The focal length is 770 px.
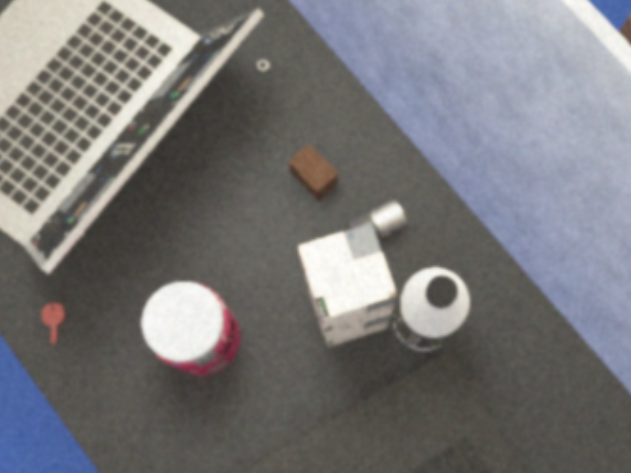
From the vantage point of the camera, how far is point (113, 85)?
951 mm

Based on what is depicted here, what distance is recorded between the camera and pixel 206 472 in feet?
2.74

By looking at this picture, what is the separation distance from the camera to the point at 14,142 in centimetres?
93.7

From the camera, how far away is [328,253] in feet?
2.29

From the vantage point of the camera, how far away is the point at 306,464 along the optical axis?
823 millimetres

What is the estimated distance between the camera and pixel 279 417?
2.786 ft

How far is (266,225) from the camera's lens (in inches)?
35.83

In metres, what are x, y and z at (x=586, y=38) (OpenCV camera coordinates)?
(0.298, -0.215, 0.848)

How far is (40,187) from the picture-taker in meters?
0.92

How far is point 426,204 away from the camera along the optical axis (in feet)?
2.98
